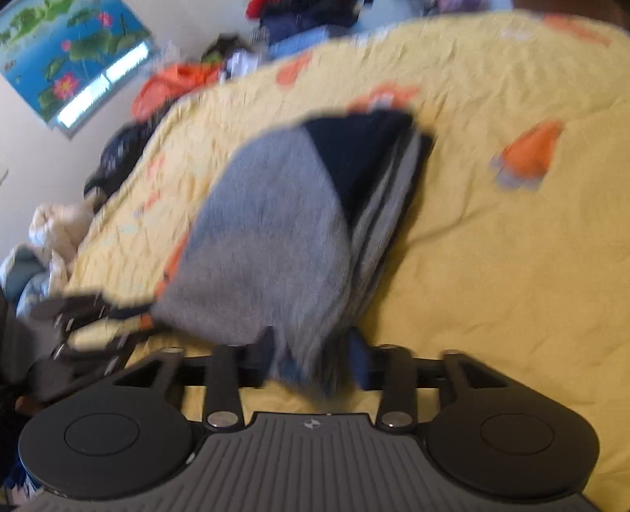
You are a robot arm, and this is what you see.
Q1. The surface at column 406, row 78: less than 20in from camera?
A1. Yes

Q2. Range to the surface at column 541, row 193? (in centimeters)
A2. 16.4

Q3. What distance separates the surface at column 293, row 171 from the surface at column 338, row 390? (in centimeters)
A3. 18.0

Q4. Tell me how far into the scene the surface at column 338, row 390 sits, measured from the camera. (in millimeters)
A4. 162

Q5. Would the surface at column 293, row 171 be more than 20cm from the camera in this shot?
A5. Yes

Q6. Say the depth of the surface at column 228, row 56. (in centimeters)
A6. 203.9

